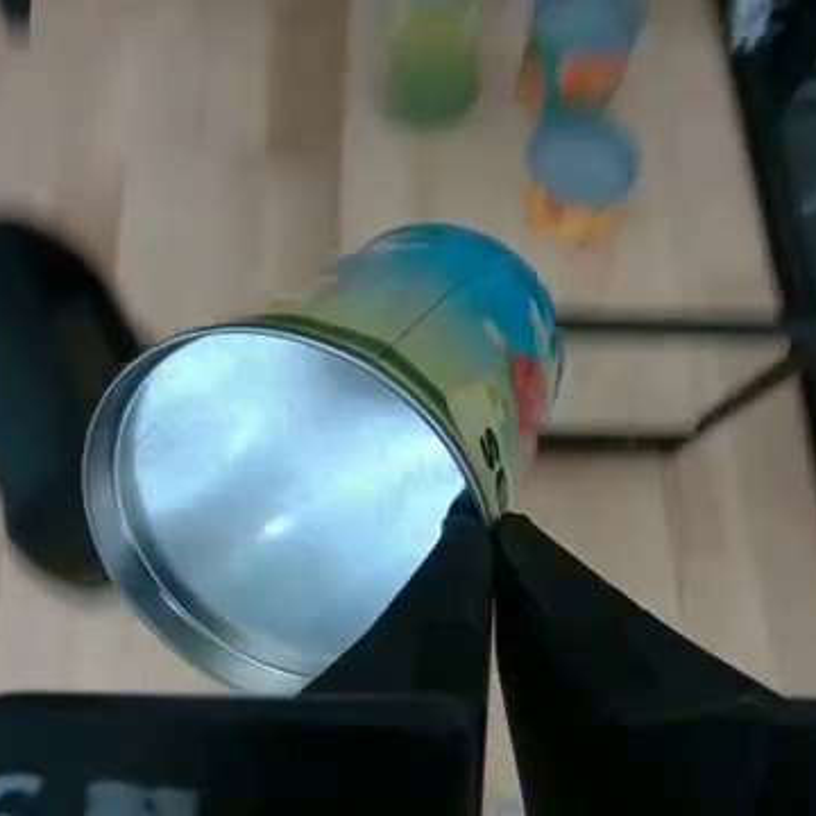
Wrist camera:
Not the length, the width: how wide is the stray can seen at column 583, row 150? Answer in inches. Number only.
2.3
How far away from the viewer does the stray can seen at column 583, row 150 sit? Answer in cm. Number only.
41.3
